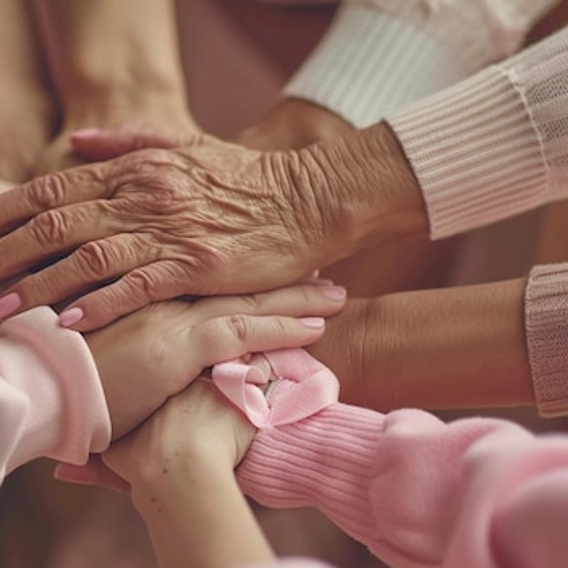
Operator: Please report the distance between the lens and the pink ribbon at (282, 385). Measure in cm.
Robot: ~99.0cm
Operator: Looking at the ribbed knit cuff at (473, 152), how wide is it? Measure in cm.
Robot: ~7.6cm
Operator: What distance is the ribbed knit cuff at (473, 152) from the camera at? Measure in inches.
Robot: ~40.5in
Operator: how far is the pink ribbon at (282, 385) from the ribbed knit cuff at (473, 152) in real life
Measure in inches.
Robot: ~6.5in
